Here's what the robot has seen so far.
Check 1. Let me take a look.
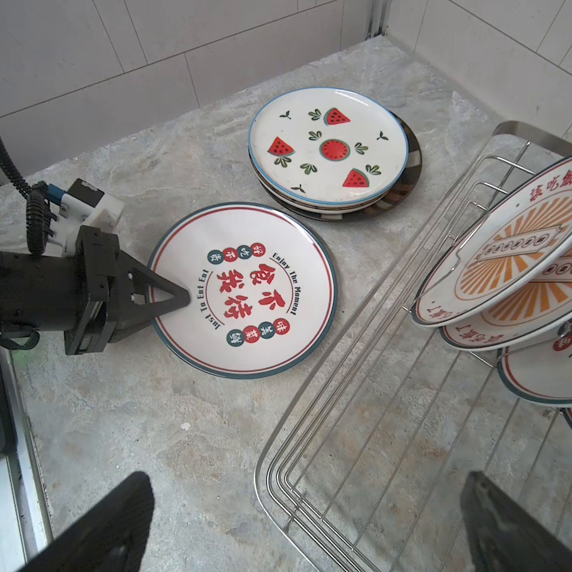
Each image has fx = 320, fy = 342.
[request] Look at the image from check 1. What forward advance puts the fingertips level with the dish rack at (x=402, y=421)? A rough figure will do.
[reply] 17 cm
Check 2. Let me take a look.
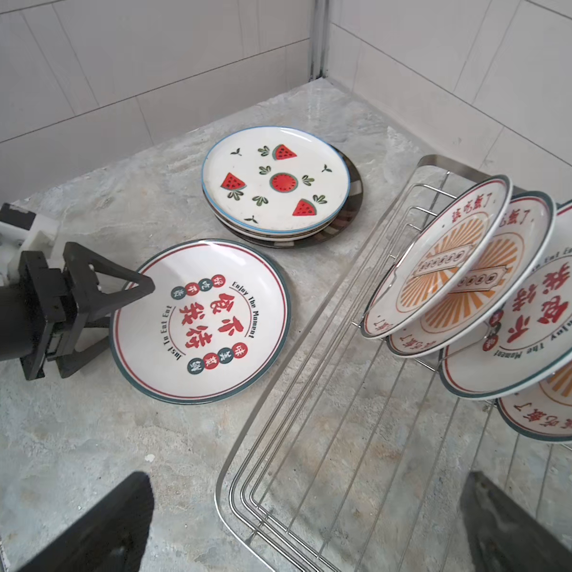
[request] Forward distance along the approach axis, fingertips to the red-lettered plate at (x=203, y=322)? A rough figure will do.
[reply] 27 cm
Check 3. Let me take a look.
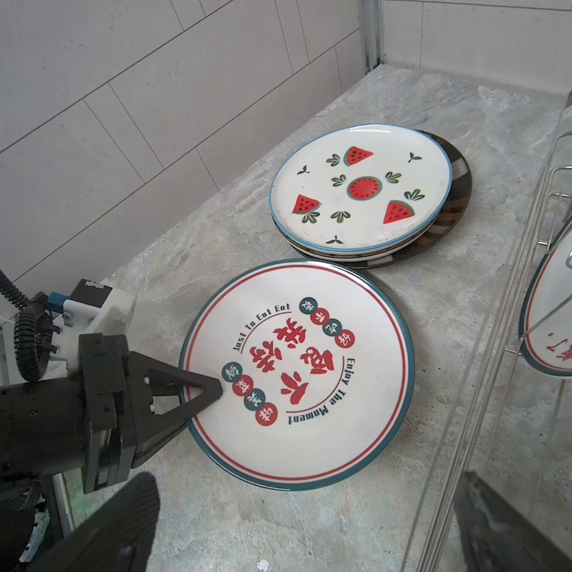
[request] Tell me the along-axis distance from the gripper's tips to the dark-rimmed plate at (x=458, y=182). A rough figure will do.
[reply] 31 cm
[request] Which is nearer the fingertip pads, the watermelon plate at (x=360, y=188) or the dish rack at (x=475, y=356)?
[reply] the dish rack
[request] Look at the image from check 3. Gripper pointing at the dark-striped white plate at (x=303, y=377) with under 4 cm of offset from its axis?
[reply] no
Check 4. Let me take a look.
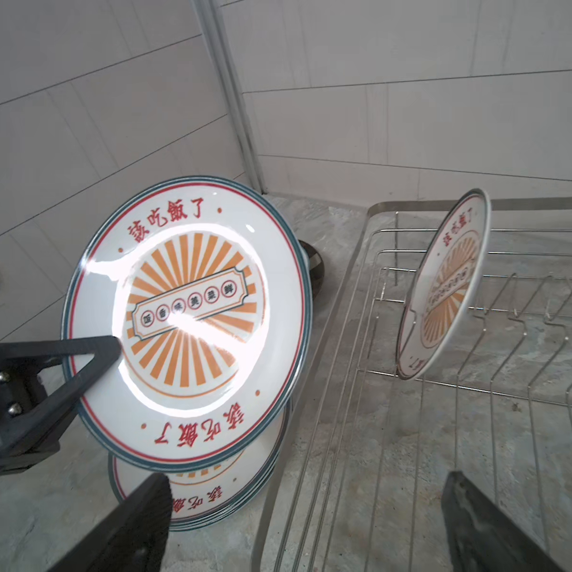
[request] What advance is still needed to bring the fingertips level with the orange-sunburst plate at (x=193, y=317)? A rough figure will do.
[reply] 13 cm
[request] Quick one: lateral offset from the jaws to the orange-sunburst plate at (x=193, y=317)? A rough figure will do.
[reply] 7 cm left
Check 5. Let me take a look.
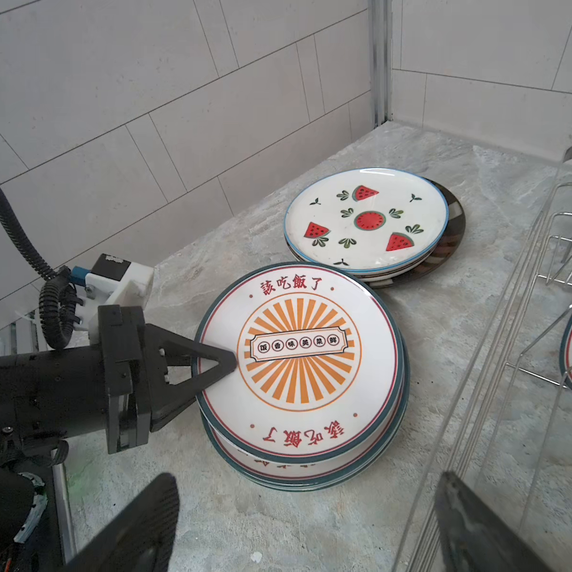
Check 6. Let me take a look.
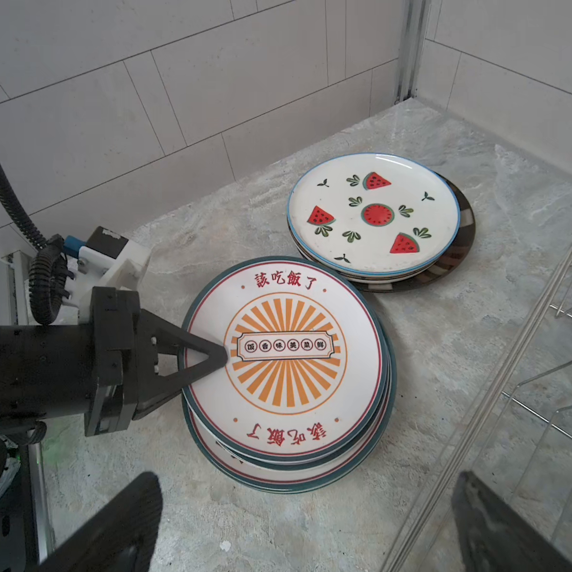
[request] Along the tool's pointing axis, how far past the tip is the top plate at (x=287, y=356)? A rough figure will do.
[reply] 19 cm
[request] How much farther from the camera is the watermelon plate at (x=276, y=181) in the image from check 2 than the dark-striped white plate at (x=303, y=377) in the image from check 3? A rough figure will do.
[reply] 16 cm
